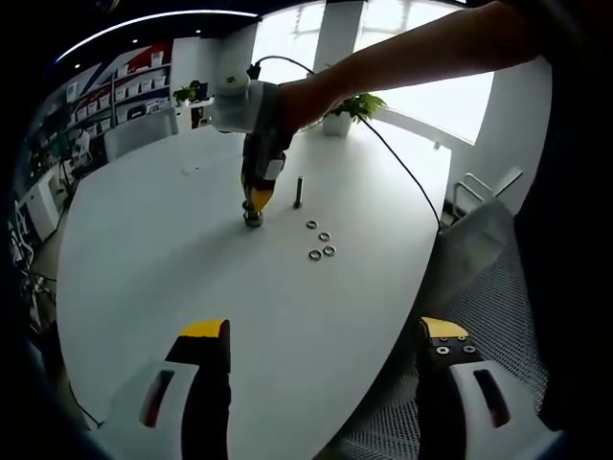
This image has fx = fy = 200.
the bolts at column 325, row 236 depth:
33 cm
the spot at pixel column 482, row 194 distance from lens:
157 cm
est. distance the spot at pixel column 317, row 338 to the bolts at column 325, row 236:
17 cm
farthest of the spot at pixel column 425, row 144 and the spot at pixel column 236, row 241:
The spot at pixel column 425, row 144
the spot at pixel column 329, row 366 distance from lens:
18 cm
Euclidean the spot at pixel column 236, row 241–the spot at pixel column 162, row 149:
71 cm
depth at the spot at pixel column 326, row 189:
45 cm
